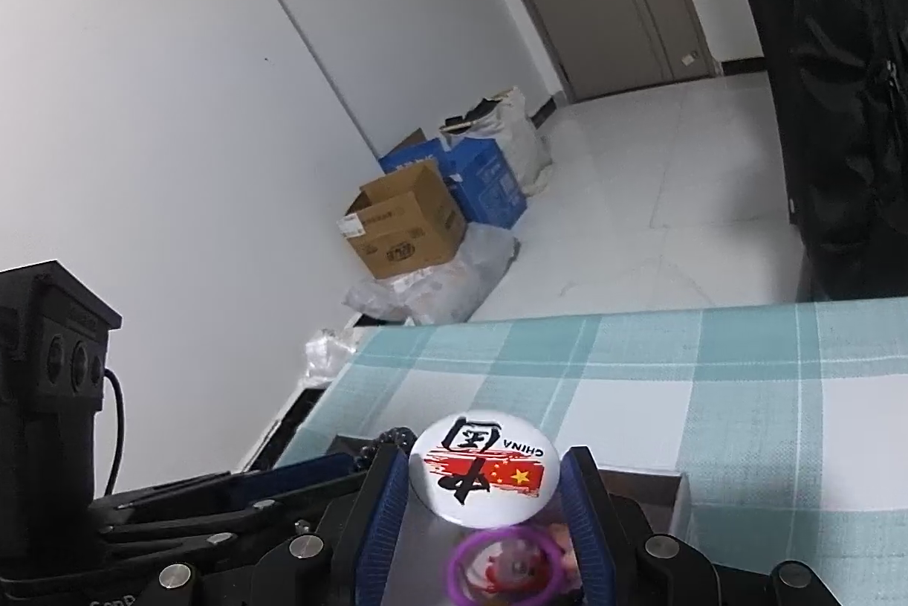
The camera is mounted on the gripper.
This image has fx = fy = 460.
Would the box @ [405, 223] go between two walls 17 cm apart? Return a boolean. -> false
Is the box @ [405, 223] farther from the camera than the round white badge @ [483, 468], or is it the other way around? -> box
